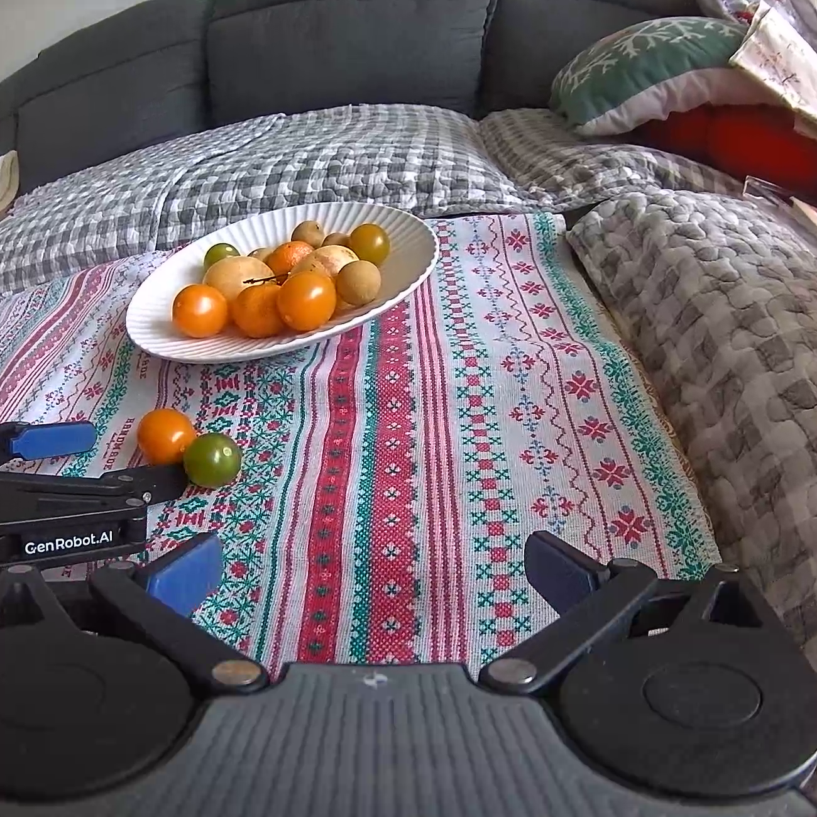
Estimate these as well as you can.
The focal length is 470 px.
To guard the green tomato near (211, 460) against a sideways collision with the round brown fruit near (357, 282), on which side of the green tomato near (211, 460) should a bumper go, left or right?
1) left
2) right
2)
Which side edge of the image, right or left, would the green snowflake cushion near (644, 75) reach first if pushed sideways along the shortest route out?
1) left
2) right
2)
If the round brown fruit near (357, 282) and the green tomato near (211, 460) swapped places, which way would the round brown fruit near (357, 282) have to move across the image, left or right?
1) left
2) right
1)
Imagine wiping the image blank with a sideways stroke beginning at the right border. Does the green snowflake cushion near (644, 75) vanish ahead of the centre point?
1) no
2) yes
2)
